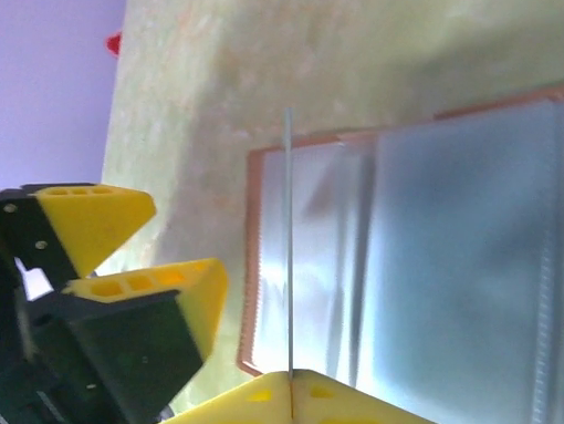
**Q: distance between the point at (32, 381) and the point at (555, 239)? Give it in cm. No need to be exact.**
Around 17cm, point to point.

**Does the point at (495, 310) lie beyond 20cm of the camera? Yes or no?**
no

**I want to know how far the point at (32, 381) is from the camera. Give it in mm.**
It's roughly 146mm from the lens.

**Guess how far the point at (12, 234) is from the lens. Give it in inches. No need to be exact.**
About 9in.

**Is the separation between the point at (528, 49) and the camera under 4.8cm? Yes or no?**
no

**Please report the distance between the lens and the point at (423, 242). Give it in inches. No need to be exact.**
Around 5in.

